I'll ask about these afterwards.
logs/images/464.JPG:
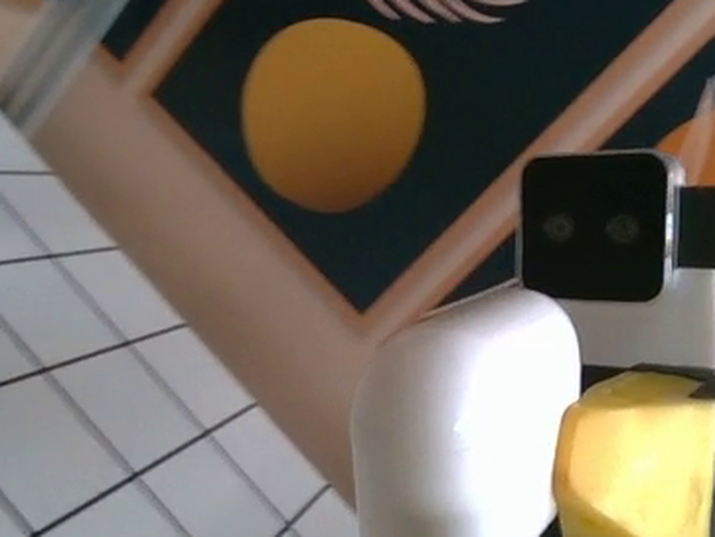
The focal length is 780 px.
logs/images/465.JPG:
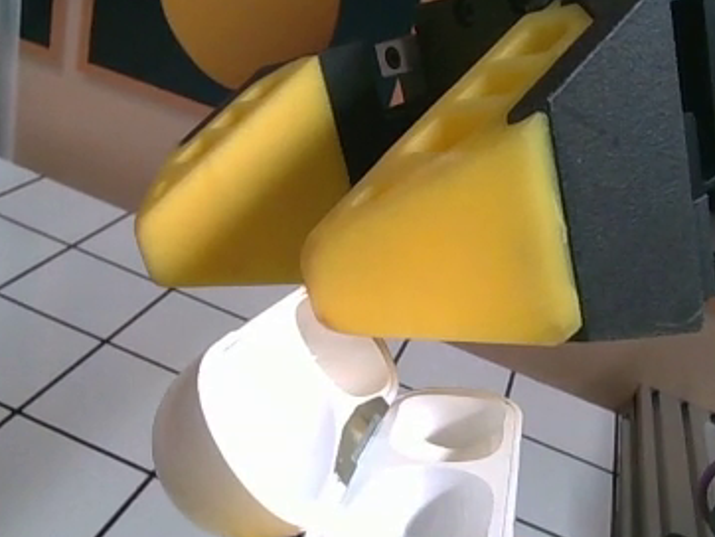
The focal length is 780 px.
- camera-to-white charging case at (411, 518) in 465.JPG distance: 0.086 metres.
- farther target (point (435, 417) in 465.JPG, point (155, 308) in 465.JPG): Point (155, 308) in 465.JPG.
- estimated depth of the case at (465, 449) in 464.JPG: 0.108 metres.
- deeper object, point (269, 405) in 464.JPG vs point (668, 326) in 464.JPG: Point (269, 405) in 464.JPG.
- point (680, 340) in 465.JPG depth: 0.725 metres.
